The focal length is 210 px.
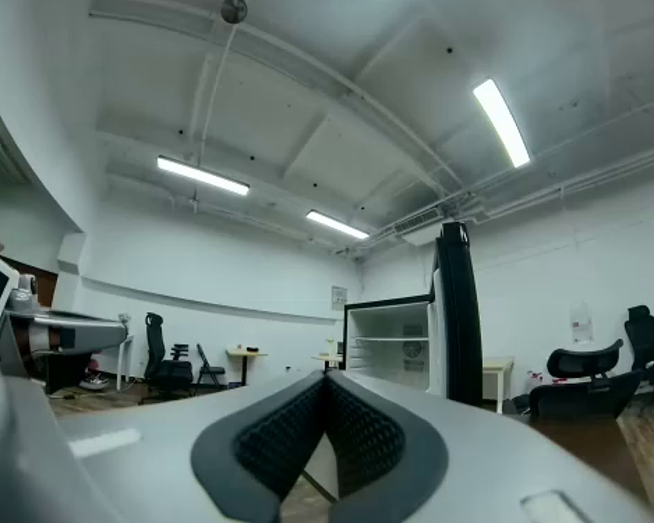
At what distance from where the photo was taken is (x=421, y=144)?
2383 millimetres

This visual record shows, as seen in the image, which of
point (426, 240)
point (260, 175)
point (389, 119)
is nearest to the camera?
point (389, 119)

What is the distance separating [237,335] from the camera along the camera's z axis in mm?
3362

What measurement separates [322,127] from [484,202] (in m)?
2.54

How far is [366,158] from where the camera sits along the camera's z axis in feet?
9.36

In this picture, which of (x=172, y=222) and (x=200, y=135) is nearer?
(x=200, y=135)

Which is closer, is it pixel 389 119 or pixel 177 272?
pixel 389 119

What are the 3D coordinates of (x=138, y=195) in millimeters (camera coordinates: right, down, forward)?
(-3237, -1168, 2863)

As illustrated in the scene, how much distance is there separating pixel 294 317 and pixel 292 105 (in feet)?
11.49

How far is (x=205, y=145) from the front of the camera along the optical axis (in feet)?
8.32

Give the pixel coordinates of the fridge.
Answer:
(400, 340)

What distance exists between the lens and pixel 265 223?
374.1 cm

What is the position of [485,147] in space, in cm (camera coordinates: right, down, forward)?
(224.1, -165.0, 238.1)

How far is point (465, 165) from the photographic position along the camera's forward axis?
276.2cm

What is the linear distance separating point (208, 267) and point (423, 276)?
154.90 inches

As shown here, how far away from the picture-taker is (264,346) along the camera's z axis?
11.715 ft

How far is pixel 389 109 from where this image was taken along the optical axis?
7.146 feet

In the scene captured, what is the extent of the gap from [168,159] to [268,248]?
2.38m
